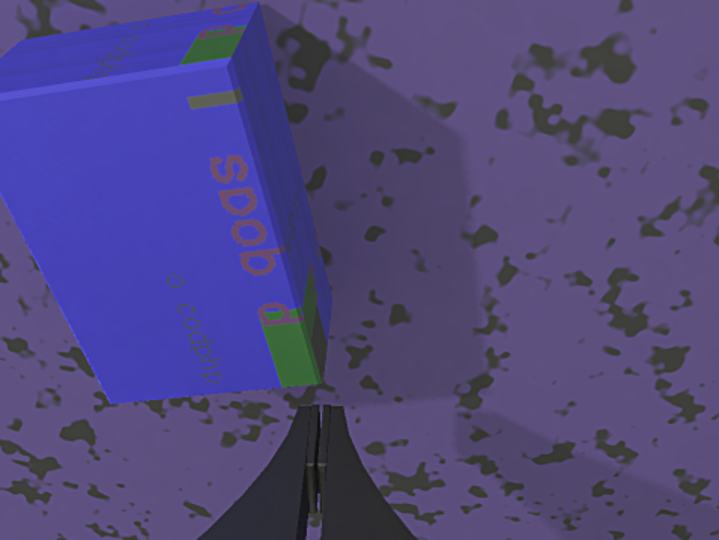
How far sideways must you move the gripper to be aligned with the box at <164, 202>? Answer: 2.2 cm to the left
Distance from the end of the fingers to the spot at <387, 57>, please. Answer: About 7.1 cm
Tool tip moves 1 cm along its heading. Still short of the spot at <716, 331> afterwards? Yes or no? Answer: Yes
Give me the side offset to the spot at <405, 390>, measured from the fingertips. Answer: 1.7 cm to the right
How big is the sideways gap from the hand to the spot at <716, 331>, and which way? Answer: 8.3 cm to the right
